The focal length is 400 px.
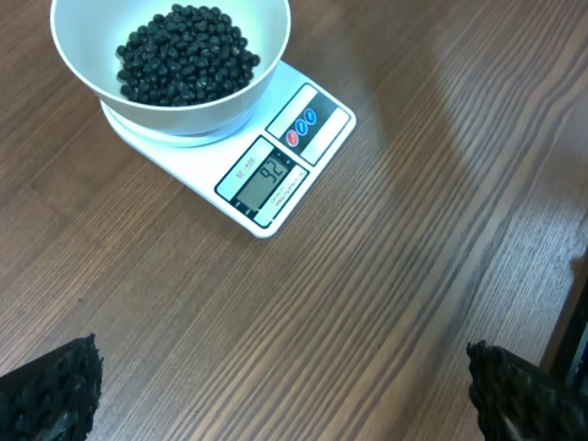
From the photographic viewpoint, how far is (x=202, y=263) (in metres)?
0.331

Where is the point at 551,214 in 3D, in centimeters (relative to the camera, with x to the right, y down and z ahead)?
(25.5, -0.5, 39.0)

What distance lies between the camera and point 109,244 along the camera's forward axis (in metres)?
0.326

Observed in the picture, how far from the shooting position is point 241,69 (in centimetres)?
33.2

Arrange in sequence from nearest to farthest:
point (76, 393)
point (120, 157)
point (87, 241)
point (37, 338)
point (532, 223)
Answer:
1. point (76, 393)
2. point (37, 338)
3. point (87, 241)
4. point (120, 157)
5. point (532, 223)

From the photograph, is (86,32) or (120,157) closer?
(86,32)

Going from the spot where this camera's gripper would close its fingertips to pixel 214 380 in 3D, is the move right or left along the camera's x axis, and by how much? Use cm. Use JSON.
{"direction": "left", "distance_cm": 5.9}

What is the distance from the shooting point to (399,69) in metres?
0.422

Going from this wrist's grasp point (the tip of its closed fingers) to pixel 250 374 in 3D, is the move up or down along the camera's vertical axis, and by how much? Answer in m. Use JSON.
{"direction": "down", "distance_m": 0.086}

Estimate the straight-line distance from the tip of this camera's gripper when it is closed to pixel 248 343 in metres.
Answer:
0.232

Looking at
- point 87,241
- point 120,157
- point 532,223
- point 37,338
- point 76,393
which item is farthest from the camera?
point 532,223

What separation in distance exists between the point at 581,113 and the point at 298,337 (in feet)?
1.303

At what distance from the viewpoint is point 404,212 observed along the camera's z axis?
1.211 ft

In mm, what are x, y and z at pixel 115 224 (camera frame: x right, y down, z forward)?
(-149, 4, 332)

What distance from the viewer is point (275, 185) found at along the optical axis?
341 mm

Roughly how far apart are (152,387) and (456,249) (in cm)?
28.2

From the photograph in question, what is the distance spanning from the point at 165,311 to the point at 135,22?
0.807ft

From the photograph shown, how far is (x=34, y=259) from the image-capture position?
31.5 cm

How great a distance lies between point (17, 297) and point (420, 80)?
1.386 ft

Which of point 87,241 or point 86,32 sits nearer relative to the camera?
point 86,32

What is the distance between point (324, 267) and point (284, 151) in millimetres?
107

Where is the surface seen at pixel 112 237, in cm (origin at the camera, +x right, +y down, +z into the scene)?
(-15.1, 1.4, 32.8)

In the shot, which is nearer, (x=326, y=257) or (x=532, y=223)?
(x=326, y=257)

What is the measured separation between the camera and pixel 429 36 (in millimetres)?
442

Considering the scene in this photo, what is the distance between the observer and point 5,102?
355mm

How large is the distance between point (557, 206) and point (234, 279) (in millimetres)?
325

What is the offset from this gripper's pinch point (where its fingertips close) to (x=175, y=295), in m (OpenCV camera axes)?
(-0.094, 0.027, 0.225)
